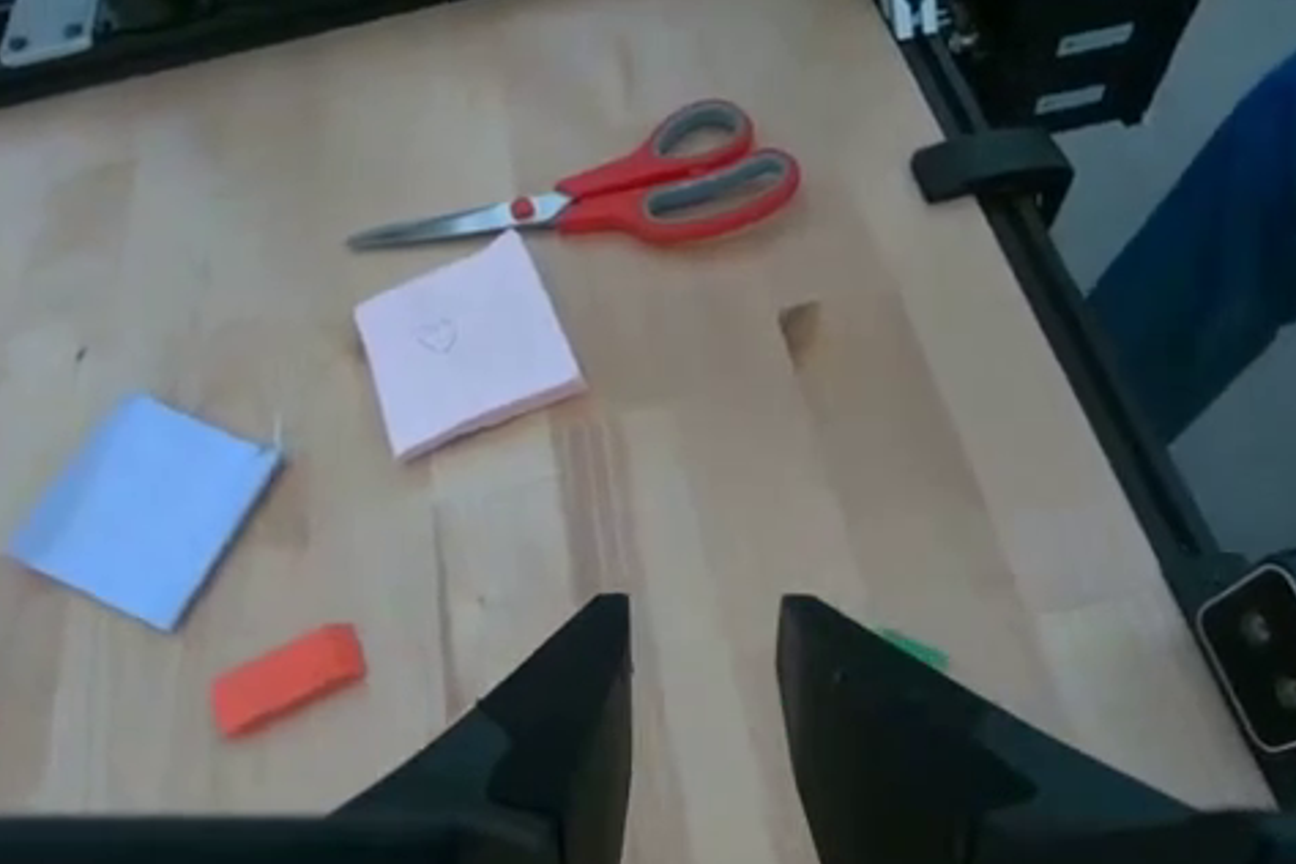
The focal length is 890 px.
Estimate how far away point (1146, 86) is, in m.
0.58
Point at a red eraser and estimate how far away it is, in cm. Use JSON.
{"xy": [313, 665], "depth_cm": 29.2}
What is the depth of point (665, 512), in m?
0.31
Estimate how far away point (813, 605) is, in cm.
10.4
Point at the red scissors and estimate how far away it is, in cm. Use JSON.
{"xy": [665, 198], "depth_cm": 36.8}
